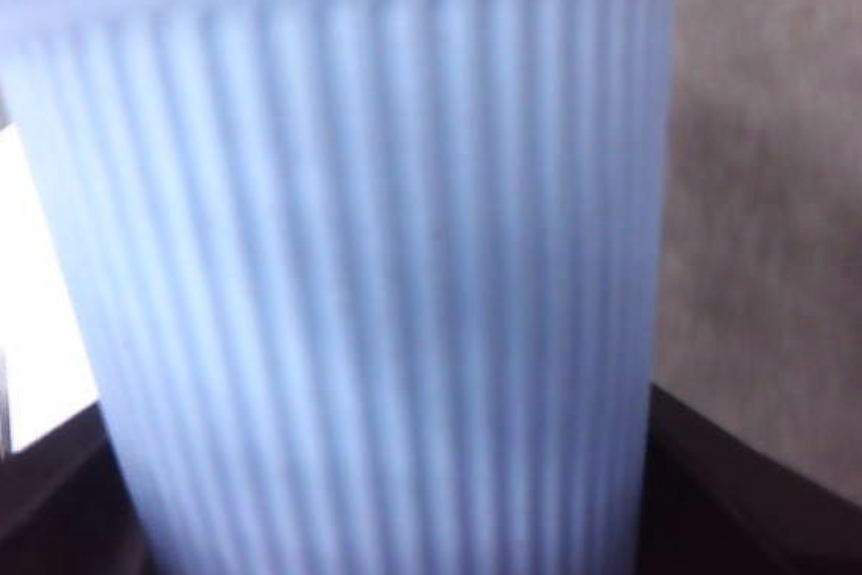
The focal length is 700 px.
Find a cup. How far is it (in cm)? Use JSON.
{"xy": [345, 134], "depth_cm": 5.7}
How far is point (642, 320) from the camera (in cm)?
7.8
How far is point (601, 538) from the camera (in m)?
0.079
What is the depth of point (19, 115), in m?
0.068
